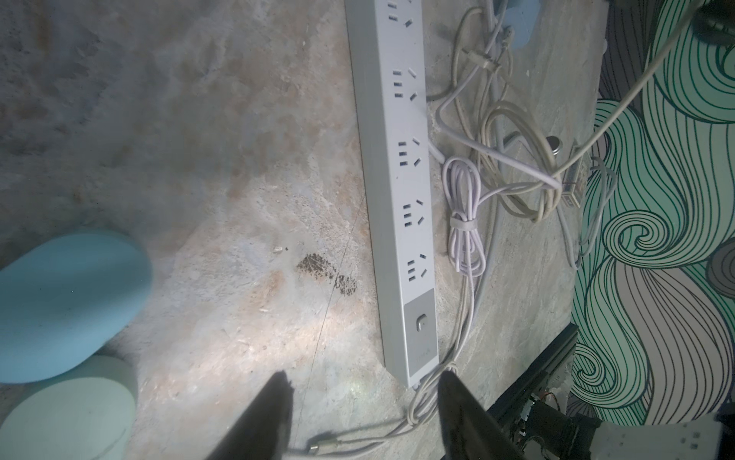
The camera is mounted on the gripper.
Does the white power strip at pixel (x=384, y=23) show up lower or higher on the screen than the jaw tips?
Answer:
Higher.
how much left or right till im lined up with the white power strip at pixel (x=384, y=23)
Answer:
Right 1.4 cm.
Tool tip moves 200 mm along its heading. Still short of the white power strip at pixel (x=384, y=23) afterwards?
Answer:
No.
